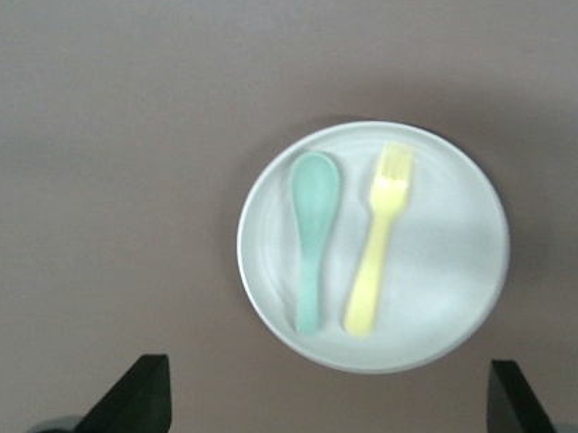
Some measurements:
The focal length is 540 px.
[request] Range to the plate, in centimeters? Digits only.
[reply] 42.3
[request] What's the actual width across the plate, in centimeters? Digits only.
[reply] 20.6
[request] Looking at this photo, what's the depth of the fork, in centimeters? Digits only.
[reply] 40.4
